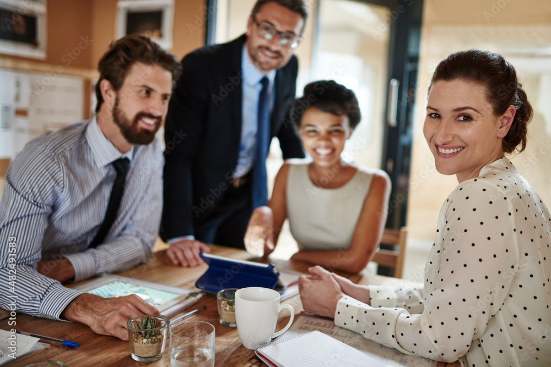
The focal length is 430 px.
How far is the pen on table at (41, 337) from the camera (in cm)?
94.8
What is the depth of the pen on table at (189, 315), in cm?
111.9
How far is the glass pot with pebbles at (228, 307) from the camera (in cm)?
106.9
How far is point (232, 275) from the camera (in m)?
1.266
